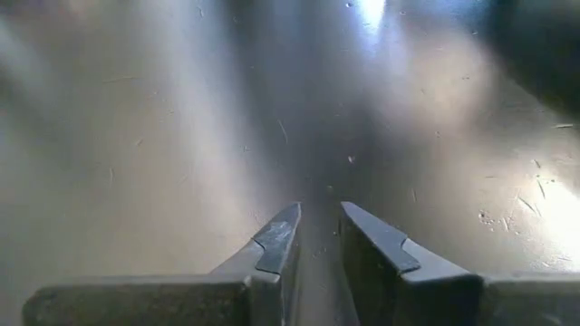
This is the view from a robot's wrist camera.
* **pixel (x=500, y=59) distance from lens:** 205 millimetres
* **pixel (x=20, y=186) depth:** 138 millimetres
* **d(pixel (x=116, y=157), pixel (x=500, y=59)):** 253 millimetres
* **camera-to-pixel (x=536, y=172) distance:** 148 millimetres
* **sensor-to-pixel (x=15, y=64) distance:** 192 millimetres
